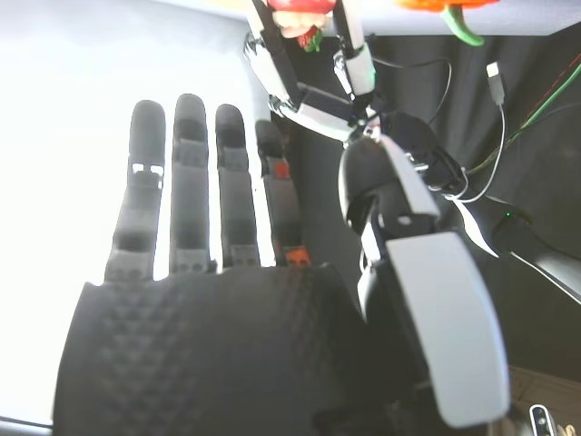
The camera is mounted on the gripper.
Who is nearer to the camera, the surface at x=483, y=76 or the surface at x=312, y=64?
The surface at x=483, y=76.
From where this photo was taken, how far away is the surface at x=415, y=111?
~87.7 centimetres.
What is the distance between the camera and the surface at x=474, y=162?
~83.8 centimetres.
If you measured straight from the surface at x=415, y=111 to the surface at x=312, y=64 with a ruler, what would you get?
~37.5 centimetres.
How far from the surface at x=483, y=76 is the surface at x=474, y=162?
~23.3 centimetres.
